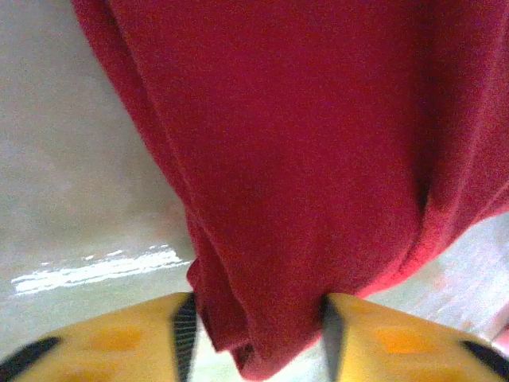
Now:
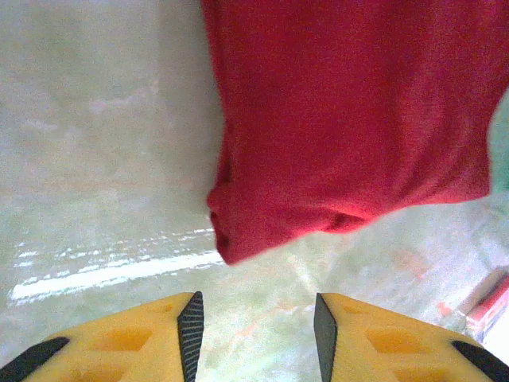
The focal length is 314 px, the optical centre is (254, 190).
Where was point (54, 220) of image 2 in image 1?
out of view
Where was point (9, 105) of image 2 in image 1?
out of view
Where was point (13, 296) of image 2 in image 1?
out of view
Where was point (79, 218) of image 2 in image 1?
out of view
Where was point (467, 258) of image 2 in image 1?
[493, 283]
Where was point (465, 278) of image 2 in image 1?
[491, 303]
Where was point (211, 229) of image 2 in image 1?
hidden
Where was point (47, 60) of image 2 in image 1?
out of view
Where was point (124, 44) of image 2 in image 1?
out of view
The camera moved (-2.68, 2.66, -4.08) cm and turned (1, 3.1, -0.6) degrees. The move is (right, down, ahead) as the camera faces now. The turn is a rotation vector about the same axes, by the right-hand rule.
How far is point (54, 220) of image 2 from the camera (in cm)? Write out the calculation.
Match in image 1: out of view, so can't triangulate
Depth by eye ≈ 11.9 cm
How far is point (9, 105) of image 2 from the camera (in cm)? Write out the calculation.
Match in image 1: out of view, so can't triangulate
Depth by eye ≈ 9.9 cm
